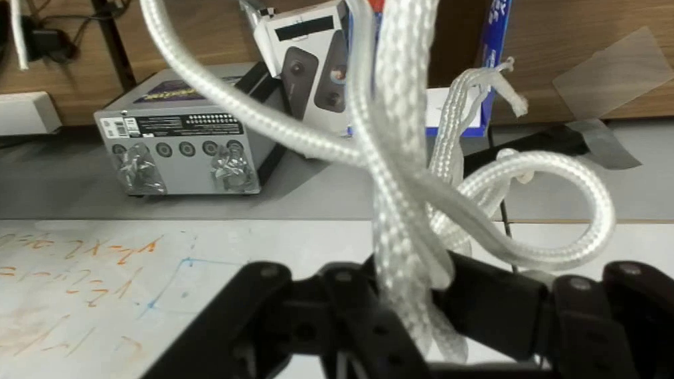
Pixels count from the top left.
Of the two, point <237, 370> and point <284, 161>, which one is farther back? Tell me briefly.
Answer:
Point <284, 161> is the farther one.
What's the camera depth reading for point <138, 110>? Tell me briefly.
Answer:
Around 69.9 cm.
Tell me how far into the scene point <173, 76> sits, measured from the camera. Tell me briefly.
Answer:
It's about 83.1 cm away.
